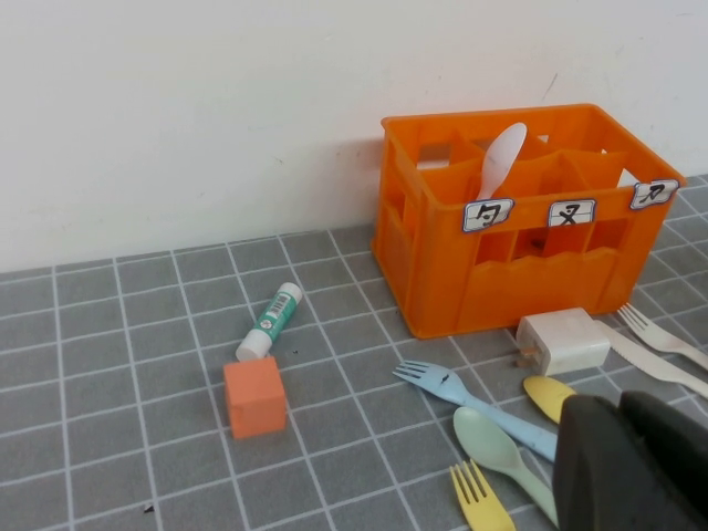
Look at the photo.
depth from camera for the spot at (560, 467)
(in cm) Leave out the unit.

11.2

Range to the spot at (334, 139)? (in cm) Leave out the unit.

61.5

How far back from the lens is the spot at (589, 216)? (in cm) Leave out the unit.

51.0

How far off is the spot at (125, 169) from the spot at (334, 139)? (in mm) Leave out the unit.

185

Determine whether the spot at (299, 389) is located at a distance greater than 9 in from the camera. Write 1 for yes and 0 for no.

1

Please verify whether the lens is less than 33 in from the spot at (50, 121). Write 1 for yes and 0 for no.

1

